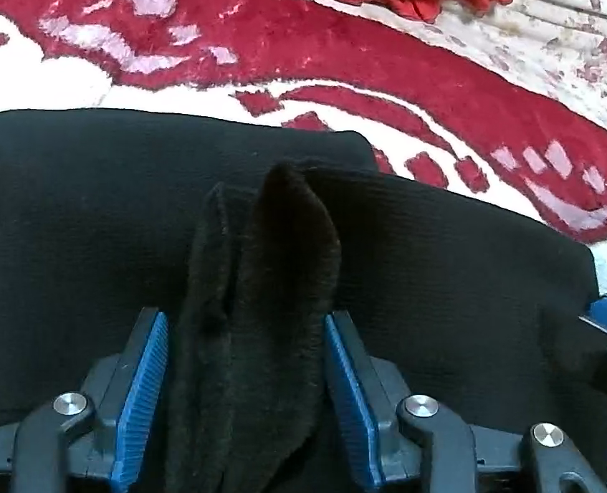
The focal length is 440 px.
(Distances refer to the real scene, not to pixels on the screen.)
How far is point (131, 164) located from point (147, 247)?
0.026 m

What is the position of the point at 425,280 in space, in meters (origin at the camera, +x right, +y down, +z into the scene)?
(0.039, 0.011, 0.138)

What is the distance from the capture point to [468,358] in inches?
5.52

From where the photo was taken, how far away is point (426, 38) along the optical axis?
32.3 cm

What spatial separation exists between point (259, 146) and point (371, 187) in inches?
1.58

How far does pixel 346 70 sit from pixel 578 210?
0.534 feet

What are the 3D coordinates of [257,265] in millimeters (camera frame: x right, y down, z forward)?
(-12, 5, 120)

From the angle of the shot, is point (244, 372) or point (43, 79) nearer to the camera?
point (244, 372)

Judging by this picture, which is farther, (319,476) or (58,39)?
(58,39)

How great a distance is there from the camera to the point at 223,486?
97mm

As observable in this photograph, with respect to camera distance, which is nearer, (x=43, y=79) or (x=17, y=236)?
(x=17, y=236)

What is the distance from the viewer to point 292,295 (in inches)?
4.69

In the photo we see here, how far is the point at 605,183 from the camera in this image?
0.253m

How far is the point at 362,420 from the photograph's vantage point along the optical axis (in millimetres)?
81

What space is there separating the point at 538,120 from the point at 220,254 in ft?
0.831

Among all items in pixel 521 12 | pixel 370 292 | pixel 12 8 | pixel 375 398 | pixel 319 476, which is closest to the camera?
pixel 375 398

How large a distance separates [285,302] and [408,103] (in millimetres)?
149

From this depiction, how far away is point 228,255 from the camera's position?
0.119 meters

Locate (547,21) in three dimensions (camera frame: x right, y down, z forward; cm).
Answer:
(28.2, -24.0, 39.1)

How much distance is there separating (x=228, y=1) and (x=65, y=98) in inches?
4.67

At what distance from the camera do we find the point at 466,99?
0.243 metres

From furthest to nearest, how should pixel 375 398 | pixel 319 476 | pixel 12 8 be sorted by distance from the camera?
1. pixel 12 8
2. pixel 319 476
3. pixel 375 398

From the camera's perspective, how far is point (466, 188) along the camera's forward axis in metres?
0.206
